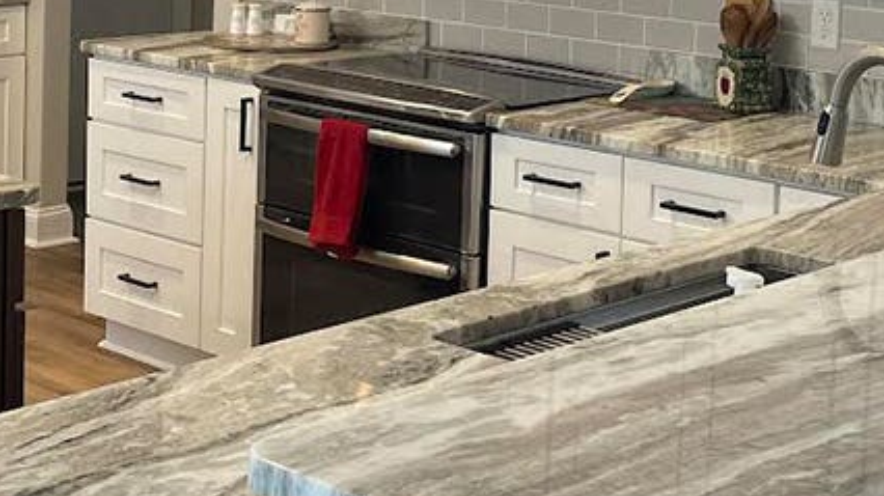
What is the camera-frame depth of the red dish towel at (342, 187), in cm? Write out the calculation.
Opposite edges: (345, 118), (332, 255)
Physical span parallel to the image plane ~ 33.3 cm
Span in the image = sqrt((345 - 332)**2 + (255 - 118)**2) = 138 px
Focal length ~ 1770 px
Distance = focal length * physical span / span in the image = 1770 * 33.3 / 138 = 427.1 cm
